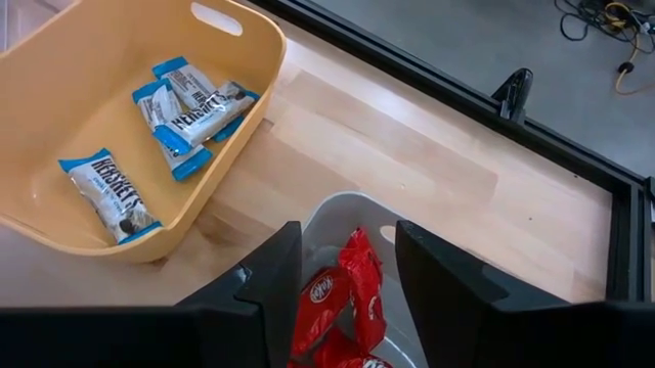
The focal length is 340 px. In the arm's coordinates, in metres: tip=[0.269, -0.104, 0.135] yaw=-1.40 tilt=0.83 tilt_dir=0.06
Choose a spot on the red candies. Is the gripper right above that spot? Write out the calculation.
Red candies: pixel (338, 297)
Spot straight below the gripper: (319, 294)
Gap right in the image ≈ 0.013 m
Gap up in the image ≈ -0.002 m
Image right, in the arm's axes = (cos(yaw), sin(yaw)) = (cos(-1.40), sin(-1.40)) = (0.170, -0.985)
Image up, in the arm's axes = (-sin(yaw), cos(yaw)) = (0.985, 0.170)
Move = gap right · image right + gap up · image up = 0.013 · (0.170, -0.985) + (-0.002) · (0.985, 0.170) = (0.000, -0.013) m
Goal = tip + move = (0.269, -0.104) + (0.000, -0.013) = (0.269, -0.117) m
Length of the move = √(0.000² + (-0.013)²) = 0.013 m
Lined up (within 0.02 m)? 0.013 < 0.02, so yes
